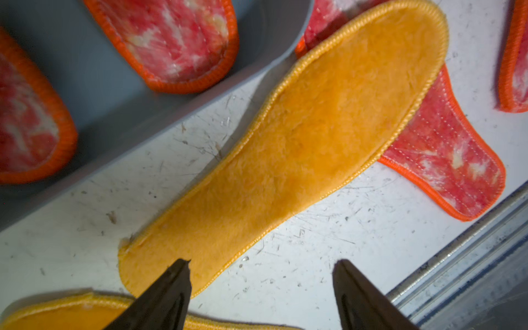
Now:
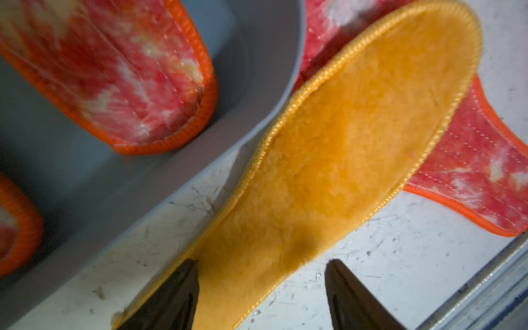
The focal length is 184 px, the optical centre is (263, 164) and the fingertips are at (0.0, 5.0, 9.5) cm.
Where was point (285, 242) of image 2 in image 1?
[278, 191]
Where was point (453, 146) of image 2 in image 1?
[424, 130]
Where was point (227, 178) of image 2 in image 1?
[234, 129]
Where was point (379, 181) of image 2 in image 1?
[361, 147]
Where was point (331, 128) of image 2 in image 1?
[326, 92]
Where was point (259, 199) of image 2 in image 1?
[261, 147]
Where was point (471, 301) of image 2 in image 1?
[429, 278]
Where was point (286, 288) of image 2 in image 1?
[273, 239]
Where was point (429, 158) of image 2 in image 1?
[403, 136]
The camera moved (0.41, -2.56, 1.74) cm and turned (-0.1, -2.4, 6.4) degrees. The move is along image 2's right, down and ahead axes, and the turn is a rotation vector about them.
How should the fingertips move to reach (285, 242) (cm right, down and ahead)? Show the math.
In image 1: (278, 191)
Lens distortion: small
Without the rotation = (278, 191) rotated by (0.1, 2.4, -6.4) degrees = (289, 189)
Disparity in y = 189 − 242 = -53 px
Pixels from centre = 189 − 164 = 25 px
Depth = (focal length × move down − pixels from centre × move ahead) / disparity = (184 × (-2.56) − 25 × 1.74) / (-53) = (-471.04 − 43.5) / (-53) = -514.54 / (-53) = 9.7 cm
Right of the camera ≈ 1.2 cm
Down from the camera ≈ 3.9 cm
From the fingertips = (right, down, depth) − fingertips = (1.2, 3.9, 9.7) − (0.0, 5.0, 9.5) = (1.2, -1.1, 0.2) cm
Between the fingers? maybe
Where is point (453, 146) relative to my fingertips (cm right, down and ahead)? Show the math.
In image 1: (424, 130)
Lens distortion: small
Without the rotation = (424, 130) rotated by (0.1, 2.4, -6.4) degrees = (433, 109)
Disparity in y = 109 − 146 = -37 px
Pixels from centre = 109 − 164 = -55 px
Depth = (focal length × move down − pixels from centre × move ahead) / disparity = (184 × (-2.56) − (-55) × 1.74) / (-37) = (-471.04 − (-95.7)) / (-37) = -375.34 / (-37) = 10.1 cm
Right of the camera = (x − centre x) × depth / focal length = (453 − 263) × 10.1 / 184 = 10.4 cm
Down from the camera = (y − centre y) × depth / focal length = (146 − 164) × 10.1 / 184 = -1.0 cm
From the fingertips = (right, down, depth) − fingertips = (10.4, -1.0, 10.1) − (0.0, 5.0, 9.5) = (10.4, -6.0, 0.6) cm
Between the fingers? no
